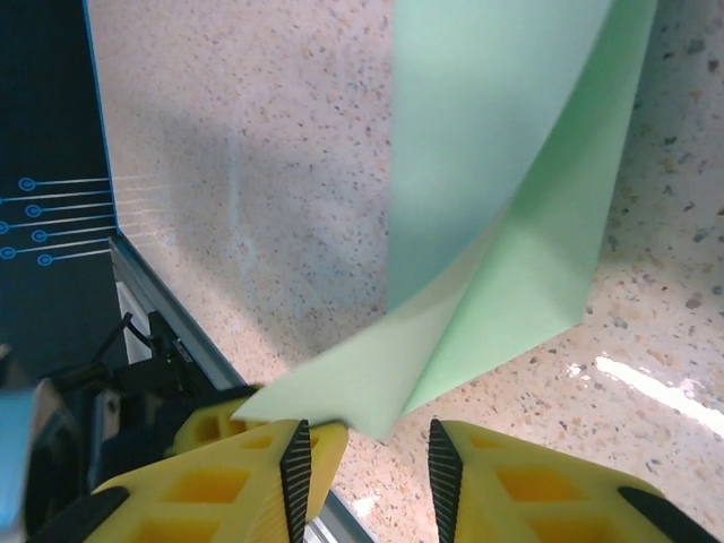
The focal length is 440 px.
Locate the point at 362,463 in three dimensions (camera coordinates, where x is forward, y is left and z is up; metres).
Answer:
(0.242, 0.001, -0.103)

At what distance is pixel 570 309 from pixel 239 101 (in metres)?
0.223

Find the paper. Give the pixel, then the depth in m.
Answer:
(498, 192), 0.143 m

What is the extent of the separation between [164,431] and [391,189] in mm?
129

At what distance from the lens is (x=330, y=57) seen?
19.2cm

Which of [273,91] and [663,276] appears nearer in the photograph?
[663,276]

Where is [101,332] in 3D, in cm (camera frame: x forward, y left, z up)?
(72.1, 43.1, -9.2)

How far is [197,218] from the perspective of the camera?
0.362m

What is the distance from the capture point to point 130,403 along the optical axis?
208 millimetres

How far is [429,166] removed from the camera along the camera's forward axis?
0.533 ft

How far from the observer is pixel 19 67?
53.4cm

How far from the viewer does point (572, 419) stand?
0.139m

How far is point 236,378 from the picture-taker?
14.88 inches

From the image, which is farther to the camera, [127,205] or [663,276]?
[127,205]

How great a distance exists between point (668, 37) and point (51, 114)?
68.3 cm

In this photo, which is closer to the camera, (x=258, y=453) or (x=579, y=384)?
(x=258, y=453)

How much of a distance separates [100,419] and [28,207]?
55.5 centimetres

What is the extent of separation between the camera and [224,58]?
0.267 metres
